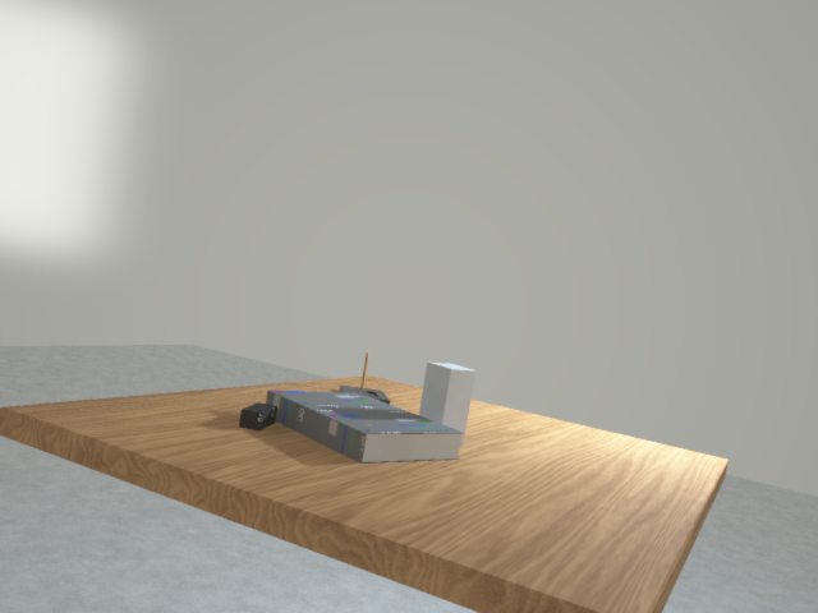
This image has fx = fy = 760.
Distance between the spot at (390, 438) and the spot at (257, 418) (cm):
16.4
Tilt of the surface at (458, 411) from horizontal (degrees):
90
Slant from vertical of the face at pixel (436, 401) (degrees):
0
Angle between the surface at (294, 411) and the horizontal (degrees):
89
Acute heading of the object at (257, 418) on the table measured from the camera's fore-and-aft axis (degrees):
8
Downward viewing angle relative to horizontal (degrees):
2
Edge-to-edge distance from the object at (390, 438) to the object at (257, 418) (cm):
0.8
